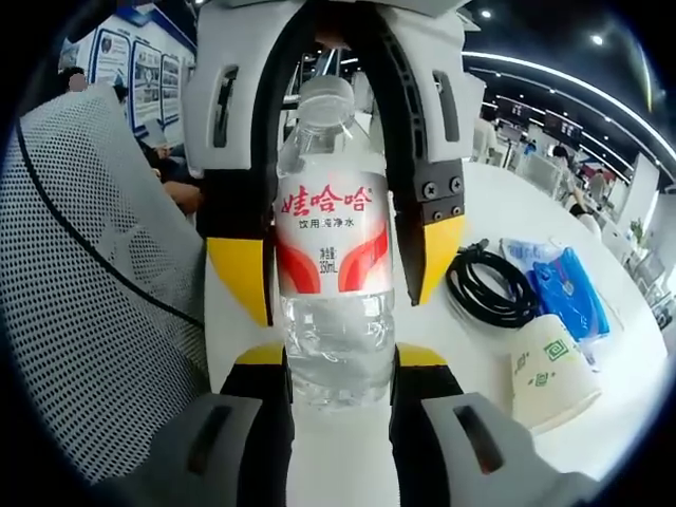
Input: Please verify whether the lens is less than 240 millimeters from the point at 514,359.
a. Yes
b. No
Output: a
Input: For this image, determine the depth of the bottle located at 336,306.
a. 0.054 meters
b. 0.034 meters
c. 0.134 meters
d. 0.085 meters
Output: d
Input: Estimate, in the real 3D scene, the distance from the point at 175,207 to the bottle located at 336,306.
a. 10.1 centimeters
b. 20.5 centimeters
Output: b
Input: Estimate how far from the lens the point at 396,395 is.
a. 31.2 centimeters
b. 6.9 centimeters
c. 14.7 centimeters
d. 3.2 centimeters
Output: b
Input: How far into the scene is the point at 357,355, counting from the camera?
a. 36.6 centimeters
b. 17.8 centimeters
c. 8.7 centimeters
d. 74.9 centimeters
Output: c
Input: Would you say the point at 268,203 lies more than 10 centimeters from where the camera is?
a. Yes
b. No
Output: b
